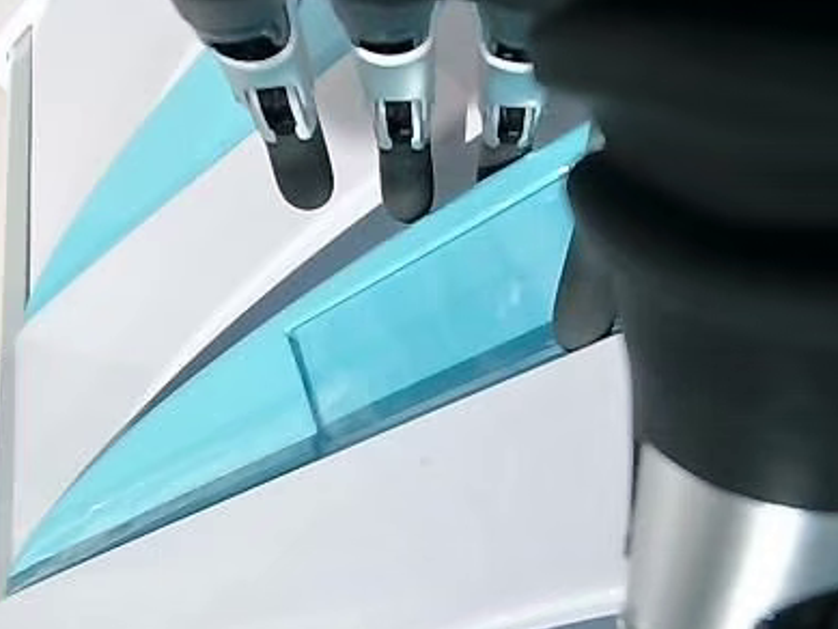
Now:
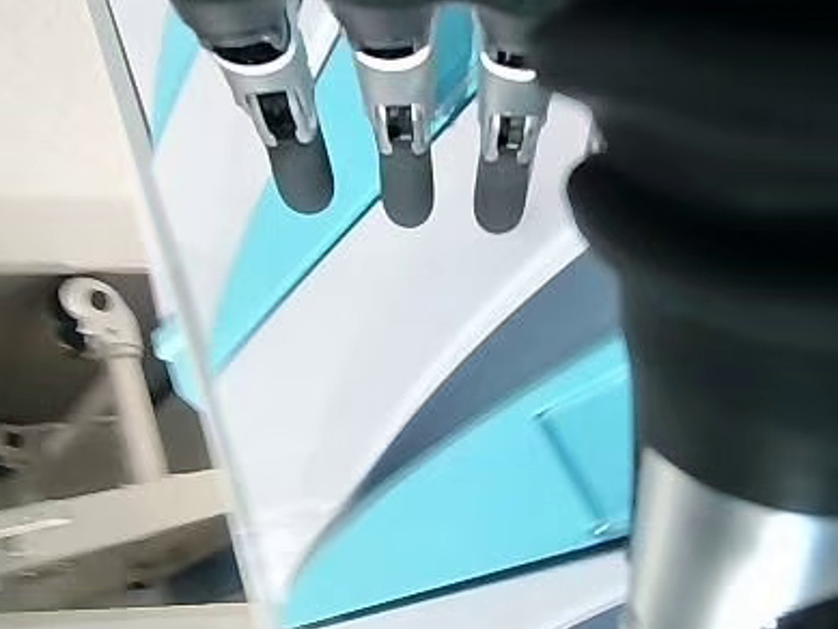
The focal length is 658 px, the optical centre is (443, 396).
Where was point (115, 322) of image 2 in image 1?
out of view
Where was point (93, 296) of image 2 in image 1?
out of view
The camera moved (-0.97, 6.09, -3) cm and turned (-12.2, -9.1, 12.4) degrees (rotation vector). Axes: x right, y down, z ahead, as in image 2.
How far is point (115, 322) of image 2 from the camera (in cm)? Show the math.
In image 1: out of view, so can't triangulate
Estimated depth: about 121.2 cm
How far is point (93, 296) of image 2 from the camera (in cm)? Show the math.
In image 1: out of view, so can't triangulate
Estimated depth: about 119.7 cm
